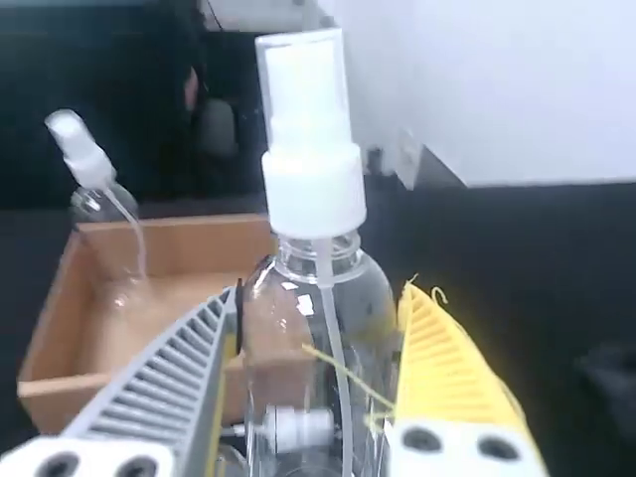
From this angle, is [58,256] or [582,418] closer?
[582,418]

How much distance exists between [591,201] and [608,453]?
38.6cm

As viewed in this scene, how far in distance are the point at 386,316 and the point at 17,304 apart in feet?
1.200

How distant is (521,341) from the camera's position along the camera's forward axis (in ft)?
1.186

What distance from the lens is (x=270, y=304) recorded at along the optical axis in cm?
11.3

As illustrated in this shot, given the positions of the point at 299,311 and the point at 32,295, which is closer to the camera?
the point at 299,311

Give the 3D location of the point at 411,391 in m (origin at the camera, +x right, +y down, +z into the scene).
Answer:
(0.021, 0.032, 0.092)

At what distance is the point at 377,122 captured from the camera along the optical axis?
1.709 m

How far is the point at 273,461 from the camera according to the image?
118 mm

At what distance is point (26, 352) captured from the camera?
1.085 ft

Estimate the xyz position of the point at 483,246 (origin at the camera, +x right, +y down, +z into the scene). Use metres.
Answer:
(0.186, 0.016, 0.475)

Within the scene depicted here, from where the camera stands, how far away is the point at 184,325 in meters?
0.106

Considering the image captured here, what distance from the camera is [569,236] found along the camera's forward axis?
0.504m

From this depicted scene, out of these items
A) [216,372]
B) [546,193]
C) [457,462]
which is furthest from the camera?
[546,193]

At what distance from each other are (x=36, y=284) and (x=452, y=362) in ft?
1.317

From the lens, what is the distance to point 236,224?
0.373 m

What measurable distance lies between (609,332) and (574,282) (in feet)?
0.217
